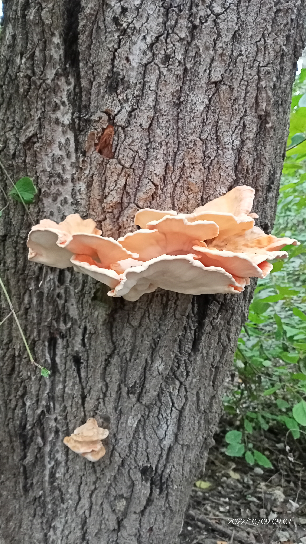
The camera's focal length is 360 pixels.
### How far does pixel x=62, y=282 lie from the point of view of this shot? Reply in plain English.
Roughly 608 millimeters.

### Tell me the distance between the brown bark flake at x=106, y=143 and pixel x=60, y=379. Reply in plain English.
Best guess: 411 millimeters.

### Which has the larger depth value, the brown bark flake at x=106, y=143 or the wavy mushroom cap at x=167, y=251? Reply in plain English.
The farther one is the brown bark flake.

